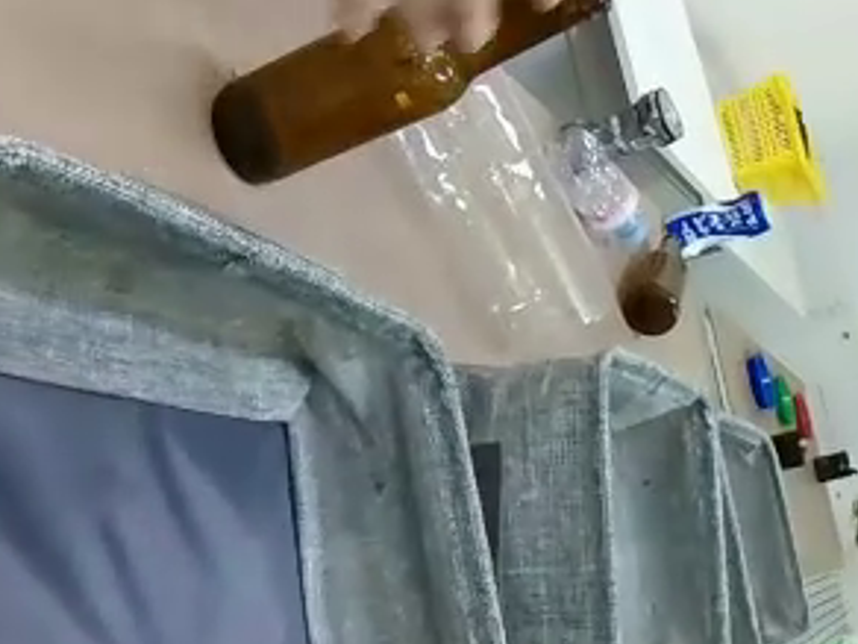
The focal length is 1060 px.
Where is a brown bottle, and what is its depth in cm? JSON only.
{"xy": [333, 95], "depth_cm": 45.3}
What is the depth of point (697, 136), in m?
1.67
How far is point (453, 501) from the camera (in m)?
0.47
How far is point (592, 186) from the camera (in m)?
0.95
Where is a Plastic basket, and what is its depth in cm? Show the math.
Pixel: (765, 127)
Edges: (749, 90), (788, 204)
Apparent span = sqrt((788 - 749)^2 + (204 - 90)^2) = 120 px
Real span ≈ 28.1 cm
Distance = focal length * real span / apparent span = 1060 * 28.1 / 120 = 248.2 cm
